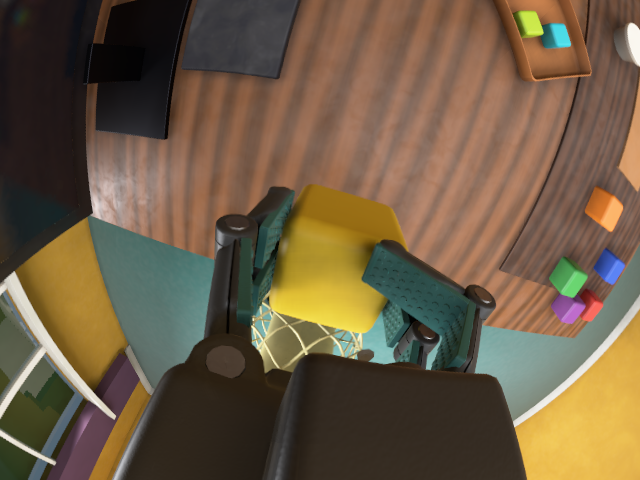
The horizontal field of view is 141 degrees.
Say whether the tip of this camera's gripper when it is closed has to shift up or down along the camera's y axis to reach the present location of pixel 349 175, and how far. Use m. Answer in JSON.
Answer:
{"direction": "up", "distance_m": 0.106}

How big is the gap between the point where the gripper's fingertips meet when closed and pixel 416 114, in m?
0.292

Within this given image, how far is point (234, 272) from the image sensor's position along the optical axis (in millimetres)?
70

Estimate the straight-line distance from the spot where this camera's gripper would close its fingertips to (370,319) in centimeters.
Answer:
3.9

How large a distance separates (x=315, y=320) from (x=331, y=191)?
3.09 inches

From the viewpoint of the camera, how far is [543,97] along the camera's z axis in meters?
0.264

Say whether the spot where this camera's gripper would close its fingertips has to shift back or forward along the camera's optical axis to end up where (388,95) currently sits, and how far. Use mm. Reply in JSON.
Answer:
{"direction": "forward", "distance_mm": 177}

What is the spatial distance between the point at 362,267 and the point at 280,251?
1.60 inches

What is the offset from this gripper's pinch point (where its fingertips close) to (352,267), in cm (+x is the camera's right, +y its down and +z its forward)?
(0.5, 0.3, -1.2)

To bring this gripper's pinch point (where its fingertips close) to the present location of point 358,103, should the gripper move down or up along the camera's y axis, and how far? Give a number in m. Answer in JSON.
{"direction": "up", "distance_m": 0.200}

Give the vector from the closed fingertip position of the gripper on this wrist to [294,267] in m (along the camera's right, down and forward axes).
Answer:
(-0.023, 0.003, -0.008)

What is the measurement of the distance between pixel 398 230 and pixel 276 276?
7.0cm

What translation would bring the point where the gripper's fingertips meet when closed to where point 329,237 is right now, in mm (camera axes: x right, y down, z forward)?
(-6, -12, -17)

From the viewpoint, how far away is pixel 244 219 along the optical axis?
93 mm

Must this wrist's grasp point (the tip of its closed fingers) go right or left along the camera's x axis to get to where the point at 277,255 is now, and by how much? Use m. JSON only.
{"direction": "left", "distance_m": 0.033}

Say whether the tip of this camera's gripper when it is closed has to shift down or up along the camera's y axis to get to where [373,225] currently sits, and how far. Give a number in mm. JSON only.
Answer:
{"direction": "up", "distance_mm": 18}

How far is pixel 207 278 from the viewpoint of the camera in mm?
1503

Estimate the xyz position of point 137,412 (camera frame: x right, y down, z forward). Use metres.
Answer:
(-2.462, 2.327, 2.341)

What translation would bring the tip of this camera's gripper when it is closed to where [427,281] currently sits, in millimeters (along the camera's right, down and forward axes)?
(31, 6, -40)

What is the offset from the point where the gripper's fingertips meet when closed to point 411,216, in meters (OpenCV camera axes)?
(0.136, -0.048, 0.262)
